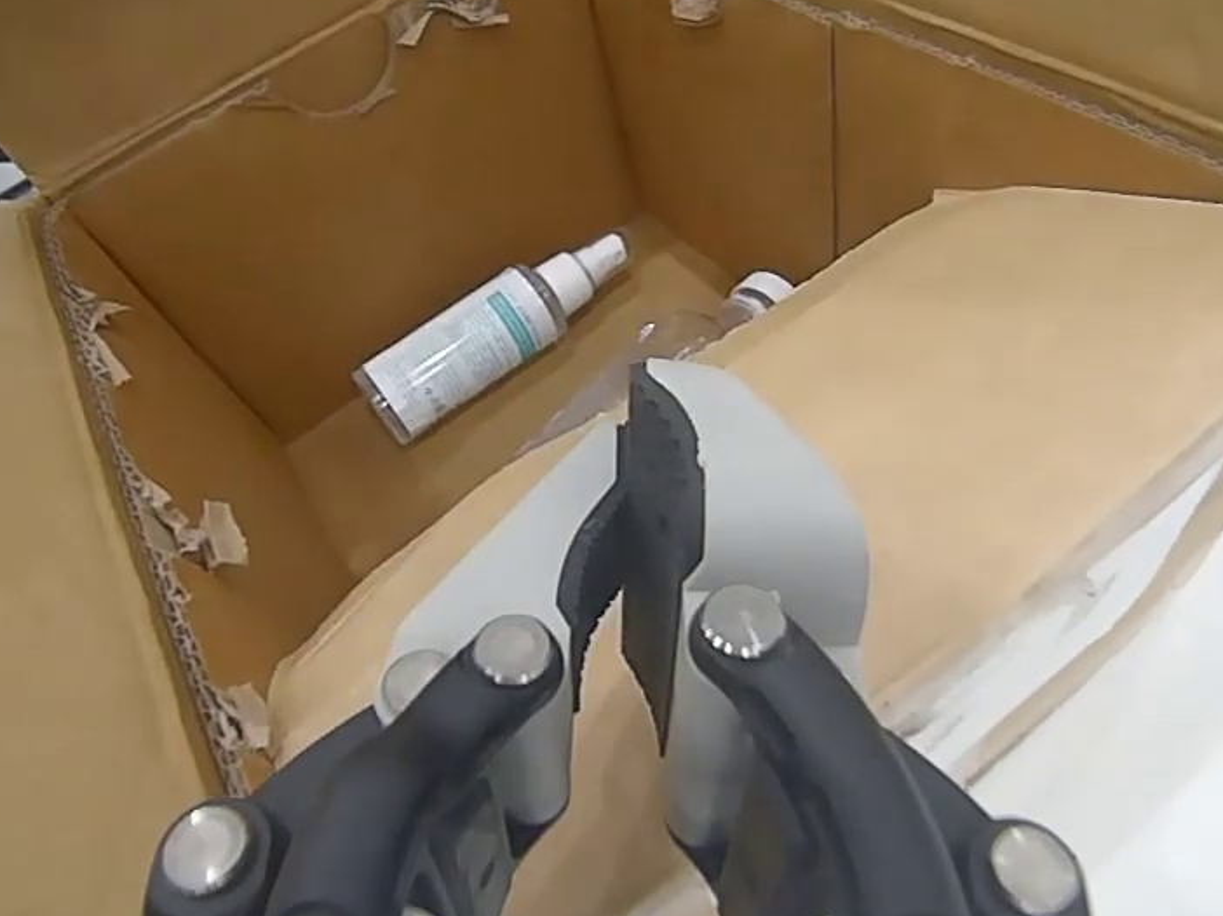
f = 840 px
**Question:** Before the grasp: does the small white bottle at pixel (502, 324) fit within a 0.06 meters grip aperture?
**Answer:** yep

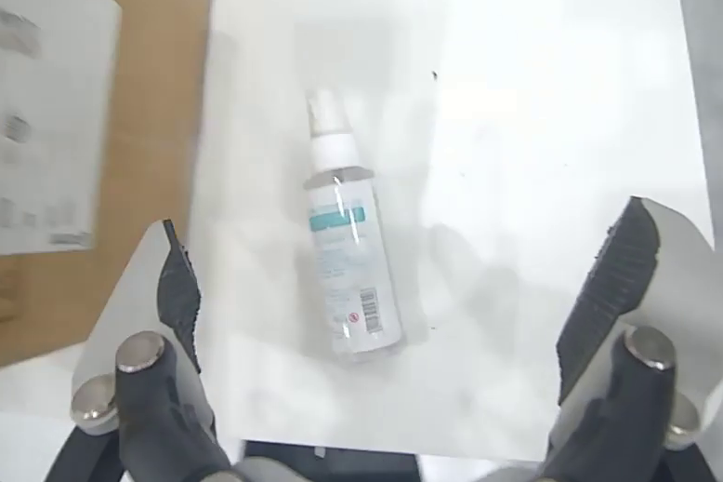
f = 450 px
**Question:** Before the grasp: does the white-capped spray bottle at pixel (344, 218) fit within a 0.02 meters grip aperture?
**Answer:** nope

